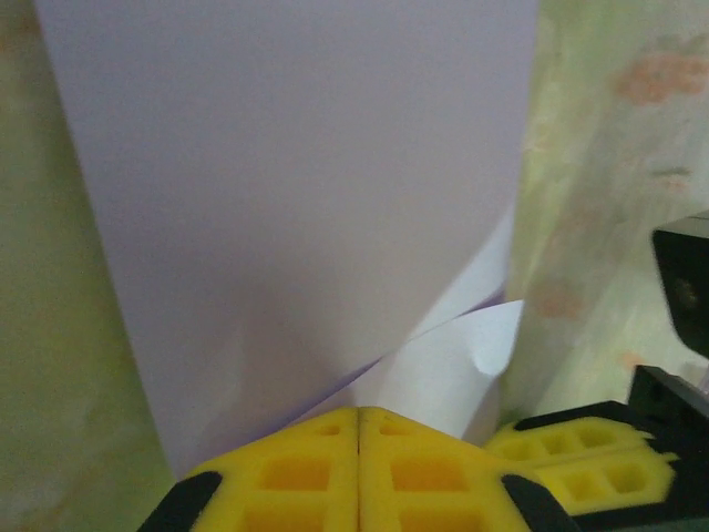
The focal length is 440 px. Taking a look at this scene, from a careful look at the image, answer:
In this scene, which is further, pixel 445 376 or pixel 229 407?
pixel 445 376

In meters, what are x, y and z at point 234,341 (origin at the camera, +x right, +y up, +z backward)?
(-0.021, -0.013, -0.077)

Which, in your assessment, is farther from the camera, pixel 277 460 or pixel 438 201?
pixel 438 201

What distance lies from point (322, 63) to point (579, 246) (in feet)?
0.460

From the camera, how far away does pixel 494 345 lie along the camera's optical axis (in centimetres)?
13.6

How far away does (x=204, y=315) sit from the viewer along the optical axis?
7.2 cm

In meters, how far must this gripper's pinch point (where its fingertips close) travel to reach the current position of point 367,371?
0.008

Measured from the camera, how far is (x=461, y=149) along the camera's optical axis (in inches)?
4.30

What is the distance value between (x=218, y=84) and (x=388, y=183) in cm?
4.1

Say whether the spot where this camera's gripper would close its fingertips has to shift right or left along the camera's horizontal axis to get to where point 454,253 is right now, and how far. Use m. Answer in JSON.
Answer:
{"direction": "right", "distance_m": 0.025}

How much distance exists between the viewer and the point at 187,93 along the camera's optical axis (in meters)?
0.063

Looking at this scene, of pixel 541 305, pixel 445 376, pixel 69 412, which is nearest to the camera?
pixel 69 412

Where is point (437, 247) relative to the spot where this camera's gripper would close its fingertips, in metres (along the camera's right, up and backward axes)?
(0.020, 0.034, -0.014)

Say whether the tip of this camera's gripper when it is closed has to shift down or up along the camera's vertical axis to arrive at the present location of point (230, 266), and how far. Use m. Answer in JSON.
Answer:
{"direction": "up", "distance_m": 0.030}

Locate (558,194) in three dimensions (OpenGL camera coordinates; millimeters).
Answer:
(72, 25, -152)

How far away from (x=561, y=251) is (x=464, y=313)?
64mm

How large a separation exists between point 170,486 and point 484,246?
9.5 cm

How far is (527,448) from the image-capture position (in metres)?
0.142

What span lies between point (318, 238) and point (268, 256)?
0.011 m

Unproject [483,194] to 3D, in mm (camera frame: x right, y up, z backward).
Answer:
(35, 20, -120)

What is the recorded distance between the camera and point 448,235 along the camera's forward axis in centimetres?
11.2

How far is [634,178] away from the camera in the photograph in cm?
20.5

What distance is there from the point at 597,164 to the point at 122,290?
0.571 ft

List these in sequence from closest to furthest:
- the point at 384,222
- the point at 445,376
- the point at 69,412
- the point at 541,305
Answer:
the point at 69,412 < the point at 384,222 < the point at 445,376 < the point at 541,305

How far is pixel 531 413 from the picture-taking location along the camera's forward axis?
6.94 inches

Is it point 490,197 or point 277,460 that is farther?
point 490,197

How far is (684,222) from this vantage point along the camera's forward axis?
0.135 metres
